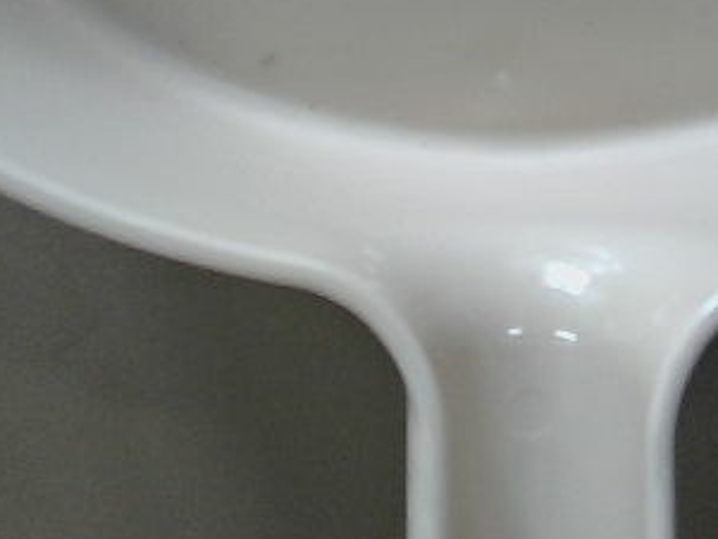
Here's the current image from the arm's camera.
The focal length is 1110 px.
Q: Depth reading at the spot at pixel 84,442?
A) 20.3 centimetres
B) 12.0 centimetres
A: A
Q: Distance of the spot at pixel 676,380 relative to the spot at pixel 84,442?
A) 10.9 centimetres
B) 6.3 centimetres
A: A
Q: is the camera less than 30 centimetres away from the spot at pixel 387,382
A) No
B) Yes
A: B
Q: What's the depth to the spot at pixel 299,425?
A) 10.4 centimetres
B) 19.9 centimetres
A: B
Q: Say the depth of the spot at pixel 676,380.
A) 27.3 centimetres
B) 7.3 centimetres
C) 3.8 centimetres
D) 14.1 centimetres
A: D
